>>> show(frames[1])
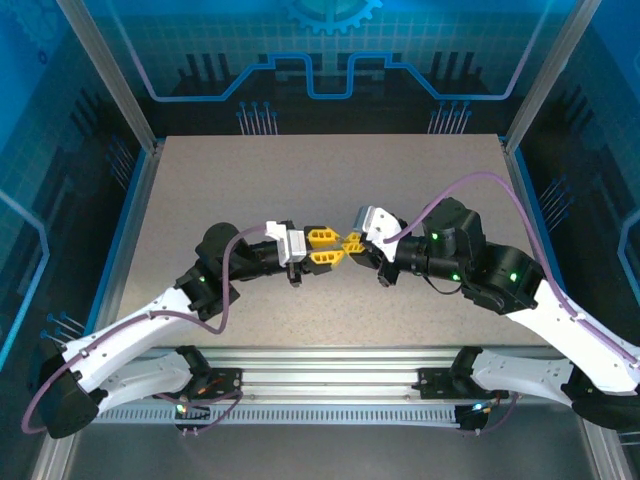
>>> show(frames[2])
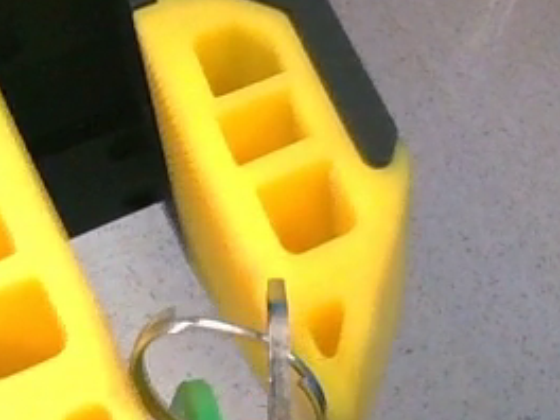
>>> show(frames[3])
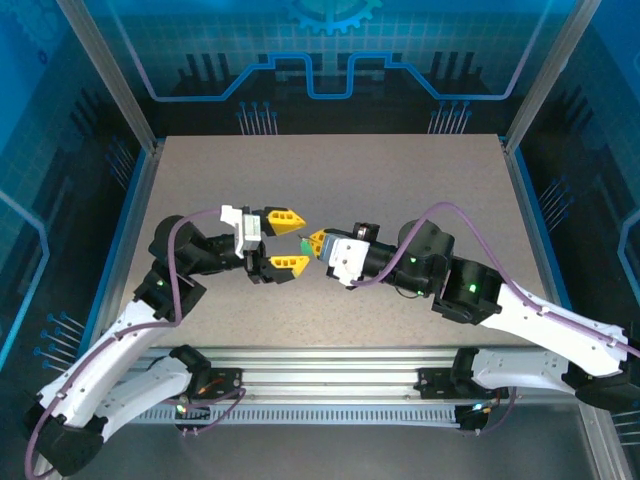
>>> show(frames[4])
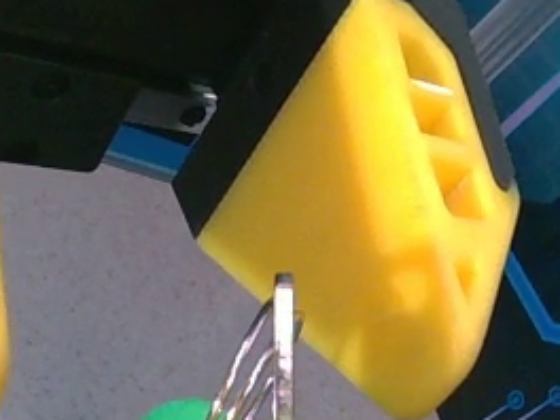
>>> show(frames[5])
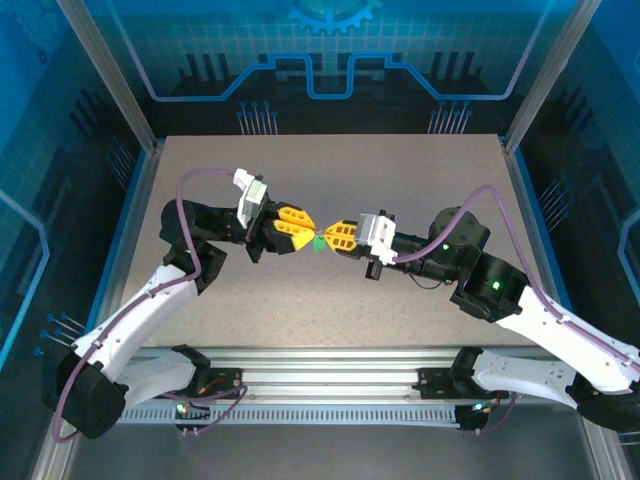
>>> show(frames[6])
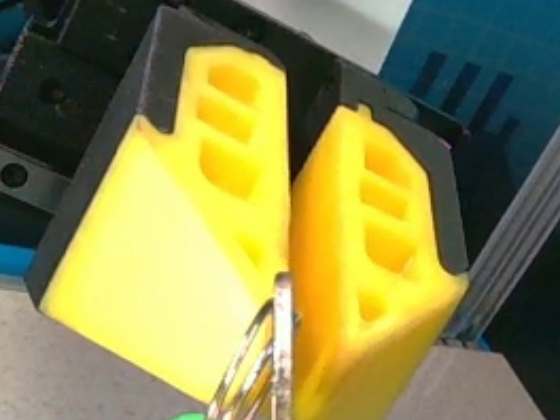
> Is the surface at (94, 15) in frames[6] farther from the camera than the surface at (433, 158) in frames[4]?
Yes
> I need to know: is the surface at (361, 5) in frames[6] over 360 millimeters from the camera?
No
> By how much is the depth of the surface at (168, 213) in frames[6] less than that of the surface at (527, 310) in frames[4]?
697 millimeters
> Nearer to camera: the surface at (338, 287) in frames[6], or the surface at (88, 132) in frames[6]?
The surface at (338, 287) in frames[6]
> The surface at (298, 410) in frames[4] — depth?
Approx. 723 millimeters
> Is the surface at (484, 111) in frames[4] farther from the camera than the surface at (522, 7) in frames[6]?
No
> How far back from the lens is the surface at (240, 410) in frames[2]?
Approx. 501 millimeters
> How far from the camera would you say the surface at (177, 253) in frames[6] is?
Approx. 113 millimeters
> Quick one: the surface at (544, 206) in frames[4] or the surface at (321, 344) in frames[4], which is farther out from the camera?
The surface at (544, 206) in frames[4]
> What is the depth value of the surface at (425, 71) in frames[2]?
Approx. 738 millimeters
